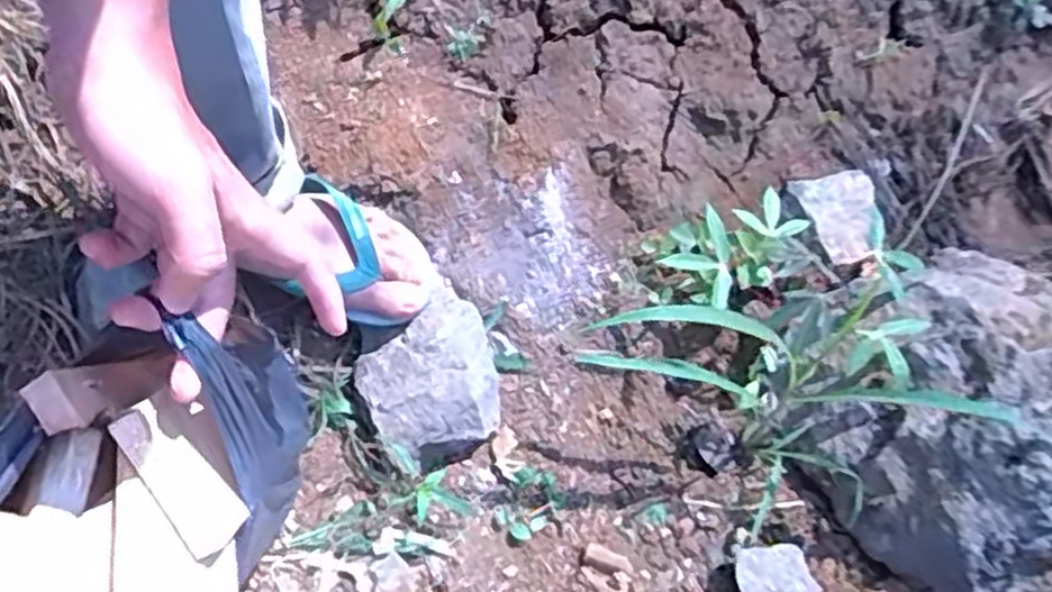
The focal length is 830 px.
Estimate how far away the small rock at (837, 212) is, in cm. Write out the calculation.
Opposite edges: (837, 172), (837, 266)
Real size ≈ 9.7 cm
Size in the image = 266 − 172 = 94 px
Depth = focal length × real size ÷ size in the image = 830 × 9.7 ÷ 94 = 85.6 cm
